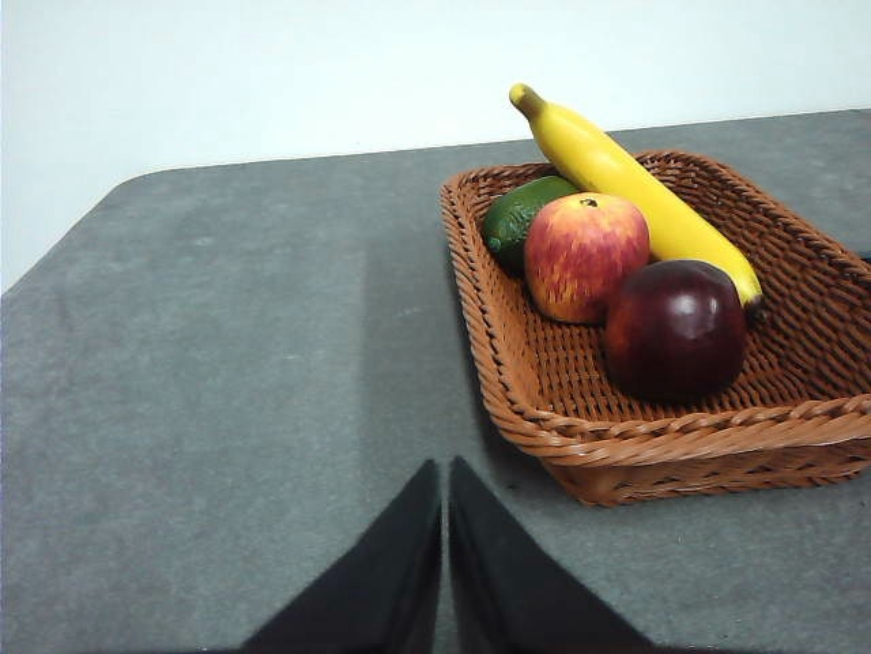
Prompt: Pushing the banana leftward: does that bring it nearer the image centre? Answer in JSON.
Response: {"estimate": "yes"}

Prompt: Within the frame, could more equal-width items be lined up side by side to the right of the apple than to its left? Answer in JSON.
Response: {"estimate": "no"}

